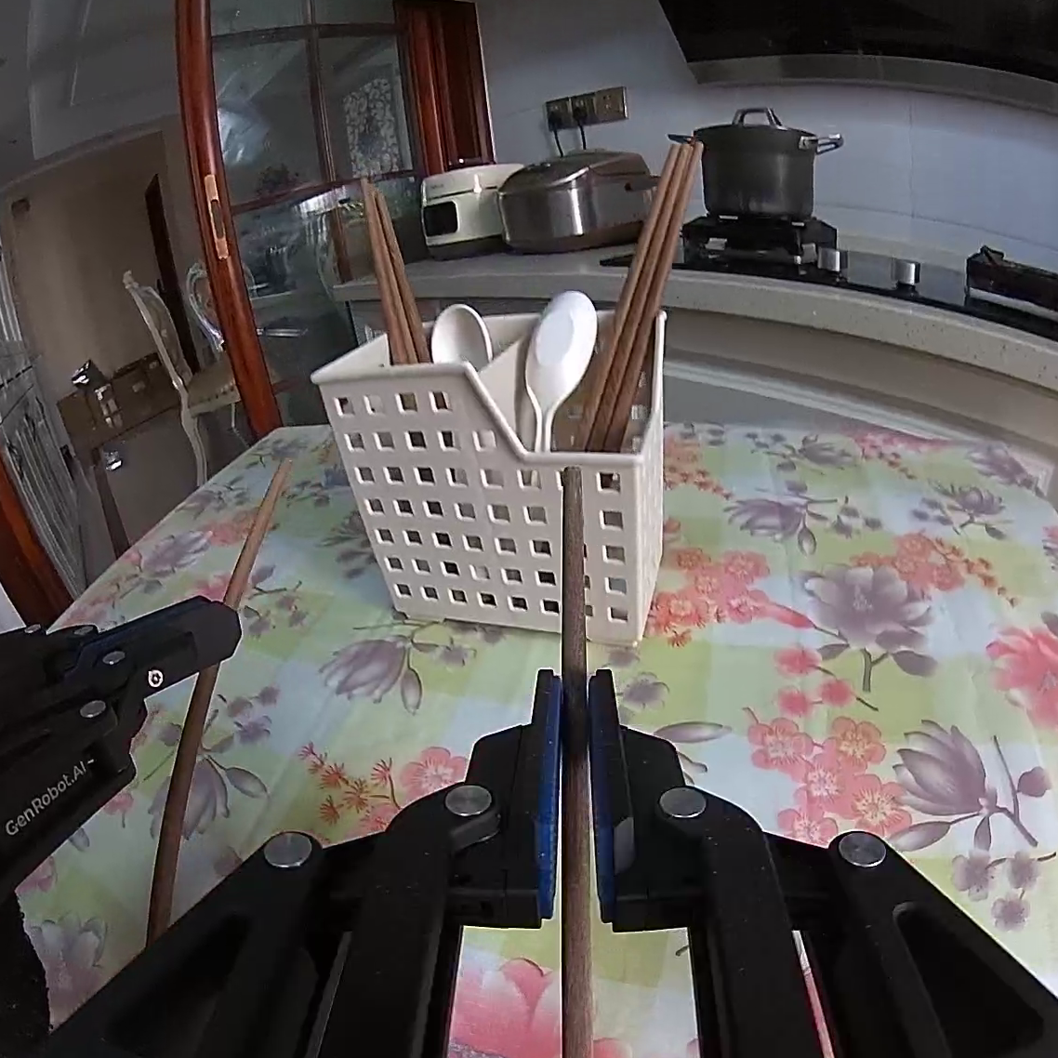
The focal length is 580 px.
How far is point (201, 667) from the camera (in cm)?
14.9
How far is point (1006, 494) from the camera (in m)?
0.375
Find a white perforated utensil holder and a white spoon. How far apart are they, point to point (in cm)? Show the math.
White perforated utensil holder: pixel (462, 512), depth ≈ 26.4 cm
White spoon: pixel (560, 353), depth ≈ 26.0 cm
Difference across the image ≈ 8.8 cm
Depth difference = 26.4 - 26.0 = 0.4 cm
Straight-line distance = √(difference across the image² + depth difference²) = √(8.8² + 0.4²) = 8.8 cm
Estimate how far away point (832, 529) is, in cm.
35.7
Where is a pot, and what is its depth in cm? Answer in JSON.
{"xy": [756, 168], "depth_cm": 71.0}
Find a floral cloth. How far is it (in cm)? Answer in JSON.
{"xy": [885, 642], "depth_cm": 26.9}
